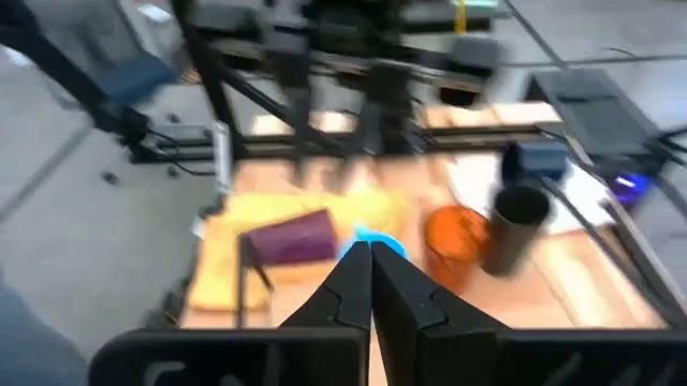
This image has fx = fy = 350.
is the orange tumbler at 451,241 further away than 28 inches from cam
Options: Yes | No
No
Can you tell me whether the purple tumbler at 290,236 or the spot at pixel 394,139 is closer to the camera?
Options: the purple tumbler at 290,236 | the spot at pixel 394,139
the purple tumbler at 290,236
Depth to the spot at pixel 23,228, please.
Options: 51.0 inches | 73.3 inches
73.3 inches
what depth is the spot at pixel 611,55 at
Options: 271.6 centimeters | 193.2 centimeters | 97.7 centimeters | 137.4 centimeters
271.6 centimeters
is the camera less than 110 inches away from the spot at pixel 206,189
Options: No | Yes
Yes
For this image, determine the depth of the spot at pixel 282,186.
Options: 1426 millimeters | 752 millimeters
752 millimeters
